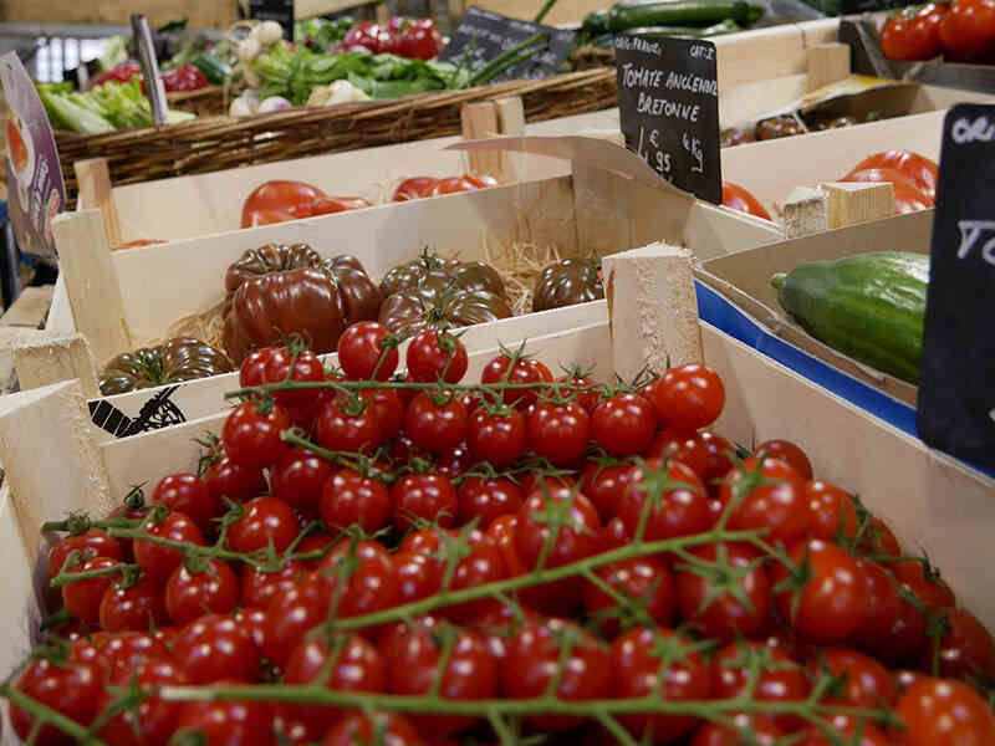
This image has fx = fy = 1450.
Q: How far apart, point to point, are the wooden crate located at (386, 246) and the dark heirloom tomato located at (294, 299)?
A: 16.6 centimetres
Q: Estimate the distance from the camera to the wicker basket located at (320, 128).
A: 117.0 centimetres
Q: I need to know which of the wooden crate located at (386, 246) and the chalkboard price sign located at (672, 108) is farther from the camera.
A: The wooden crate
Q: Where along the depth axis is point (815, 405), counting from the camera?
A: 64.0 centimetres
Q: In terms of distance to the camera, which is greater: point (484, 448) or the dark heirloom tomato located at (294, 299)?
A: The dark heirloom tomato located at (294, 299)
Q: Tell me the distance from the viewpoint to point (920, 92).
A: 121.6 centimetres
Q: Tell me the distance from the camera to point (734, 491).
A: 53.6 centimetres
